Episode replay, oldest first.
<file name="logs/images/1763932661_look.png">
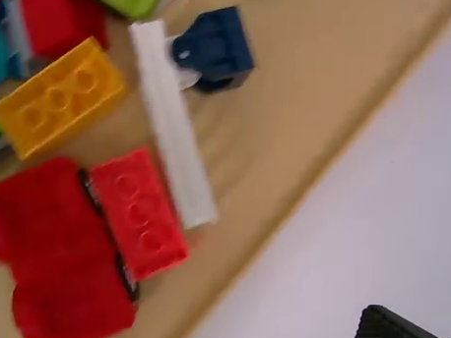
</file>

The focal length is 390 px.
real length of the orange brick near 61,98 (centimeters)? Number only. 6.5
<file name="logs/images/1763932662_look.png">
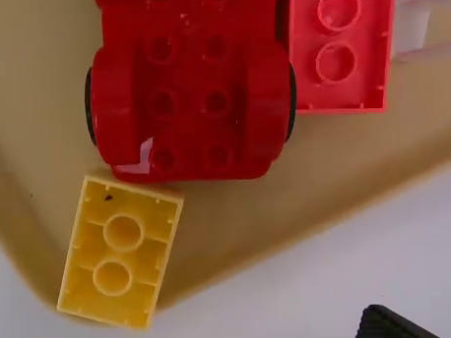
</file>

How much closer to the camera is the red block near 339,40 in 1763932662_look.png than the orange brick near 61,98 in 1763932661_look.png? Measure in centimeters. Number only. 7.9
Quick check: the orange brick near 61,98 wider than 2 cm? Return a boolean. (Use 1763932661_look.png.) True
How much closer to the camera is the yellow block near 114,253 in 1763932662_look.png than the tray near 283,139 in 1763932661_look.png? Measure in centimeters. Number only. 8.1
